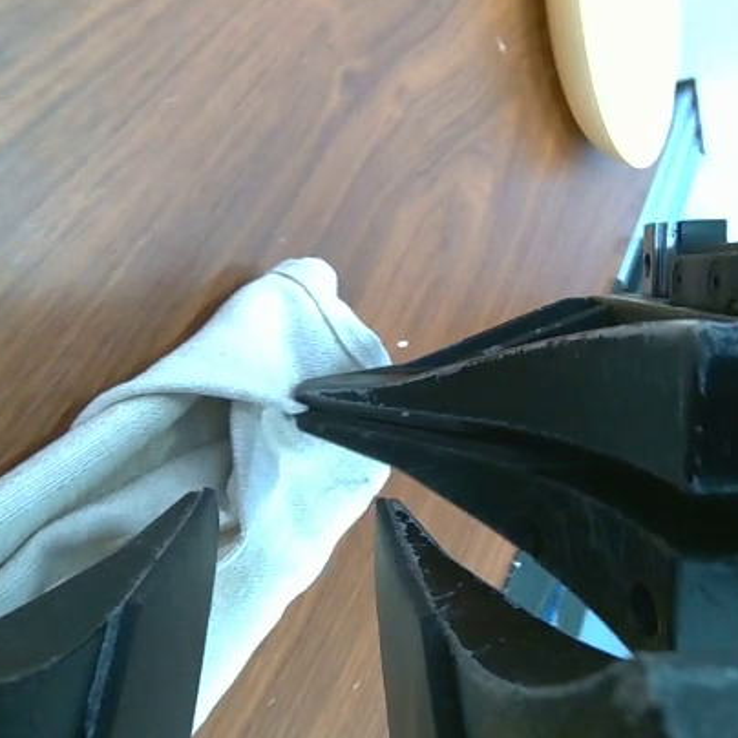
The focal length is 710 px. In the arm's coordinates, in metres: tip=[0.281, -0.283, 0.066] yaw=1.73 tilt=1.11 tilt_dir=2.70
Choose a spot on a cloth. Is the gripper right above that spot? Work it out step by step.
Cloth: at (205, 419)
Spot straight below the gripper: (293, 510)
Offset right in the picture ≈ 0.016 m (measured in the arm's xy plane; from this camera angle, the point appears left of the landing spot)
Offset up in the picture ≈ 0.017 m
Picture right, in the arm's axes = (cos(yaw), sin(yaw)) = (cos(1.73), sin(1.73)) = (-0.159, 0.987)
Picture up, in the arm's axes = (-sin(yaw), cos(yaw)) = (-0.987, -0.159)
Move = offset right × picture right + offset up × picture up = 0.016 × (-0.159, 0.987) + 0.017 × (-0.987, -0.159) = (-0.019, 0.013) m
Goal = tip + move = (0.281, -0.283) + (-0.019, 0.013) = (0.262, -0.270) m
Distance to move = √((-0.019)² + 0.013²) = 0.023 m
Lined up (within 0.02 m)? 0.023 ≥ 0.02, so no
